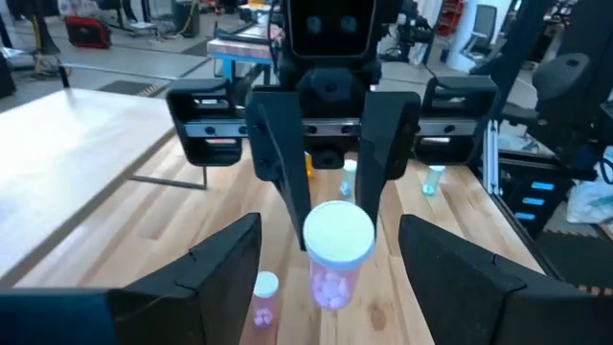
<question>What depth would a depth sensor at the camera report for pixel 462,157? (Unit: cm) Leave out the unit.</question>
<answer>18.2</answer>
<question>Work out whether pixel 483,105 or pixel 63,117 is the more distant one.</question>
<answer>pixel 63,117</answer>
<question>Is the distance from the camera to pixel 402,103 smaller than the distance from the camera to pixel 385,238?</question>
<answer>yes</answer>
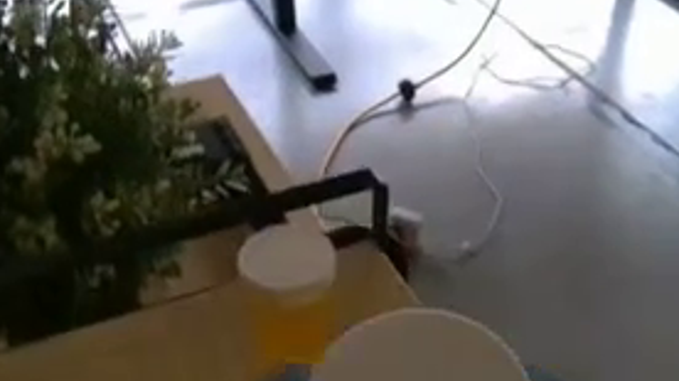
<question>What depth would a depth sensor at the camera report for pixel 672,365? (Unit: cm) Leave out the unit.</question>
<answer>152.3</answer>
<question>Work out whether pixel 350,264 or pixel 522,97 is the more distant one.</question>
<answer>pixel 522,97</answer>
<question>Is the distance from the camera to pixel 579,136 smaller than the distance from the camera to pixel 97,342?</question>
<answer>no</answer>
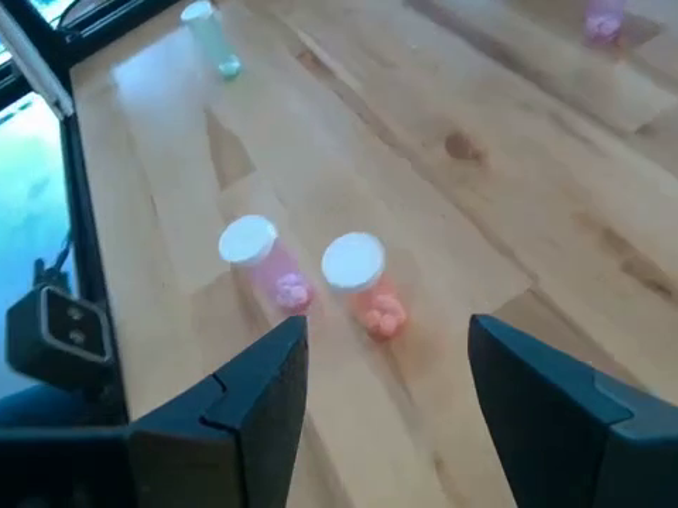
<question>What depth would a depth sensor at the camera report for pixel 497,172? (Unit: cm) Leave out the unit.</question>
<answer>26.6</answer>
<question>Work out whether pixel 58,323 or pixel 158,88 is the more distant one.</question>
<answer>pixel 158,88</answer>
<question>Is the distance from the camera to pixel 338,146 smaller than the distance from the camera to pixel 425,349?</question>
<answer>no</answer>
